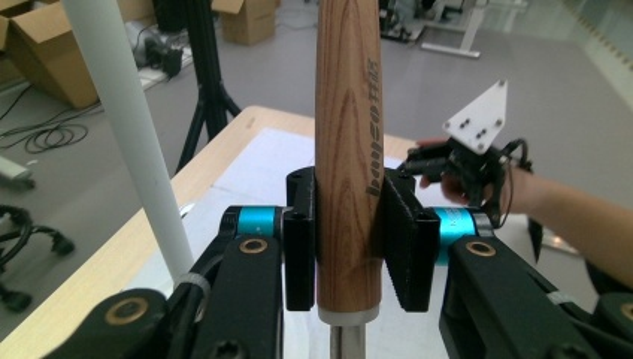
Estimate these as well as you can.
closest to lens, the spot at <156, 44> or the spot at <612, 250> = The spot at <612, 250>.
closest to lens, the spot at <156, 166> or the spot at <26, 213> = The spot at <156, 166>.
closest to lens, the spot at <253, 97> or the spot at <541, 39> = The spot at <253, 97>.
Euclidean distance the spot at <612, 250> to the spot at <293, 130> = 0.540 m.
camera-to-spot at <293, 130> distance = 0.693 m.
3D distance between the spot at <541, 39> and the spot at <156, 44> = 3.941 m.
